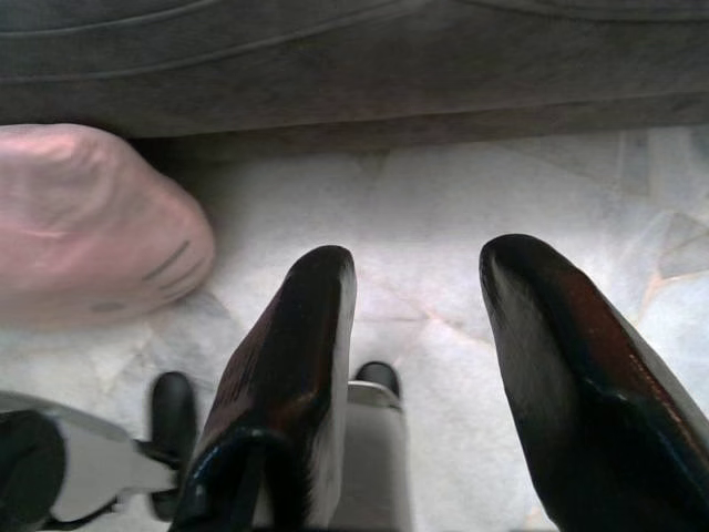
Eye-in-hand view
What depth does the camera see the point at (449, 293) at, in inches? Leave out the unit.
Answer:
25.2
How far back from the lens is the point at (448, 429), in inches? Leave out the unit.
Answer:
24.3
What distance is the point at (444, 472) from the camera at, in inches? Leave out the unit.
Answer:
23.9
what is distance of the point at (646, 212) to the camera
Answer in inches. Leave out the unit.
Answer:
25.3
Say the depth of the point at (388, 190). Answer in inches. Leave out the unit.
Answer:
26.1
Check which of the point at (127, 207) and the point at (408, 300) is farther from the camera.
Answer:
point at (408, 300)
